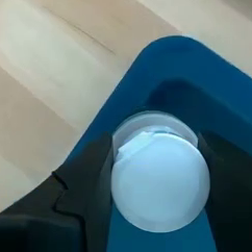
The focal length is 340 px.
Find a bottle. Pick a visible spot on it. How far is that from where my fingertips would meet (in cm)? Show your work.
Where the fingertips would meet: pixel (163, 148), depth: about 10.9 cm
Bottle: pixel (160, 179), depth: about 9.3 cm
Ahead = object depth - fingertip depth = 9.3 - 10.9 = -1.6 cm
Right of the fingertips: about -0.2 cm
Down from the fingertips: about 0.6 cm
Total distance = sqrt(ahead^2 + right^2 + down^2) = sqrt((-1.6)^2 + (-0.2)^2 + 0.6^2) = 1.7 cm
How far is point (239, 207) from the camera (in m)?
0.077
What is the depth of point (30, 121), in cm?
21.6
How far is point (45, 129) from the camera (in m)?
0.215
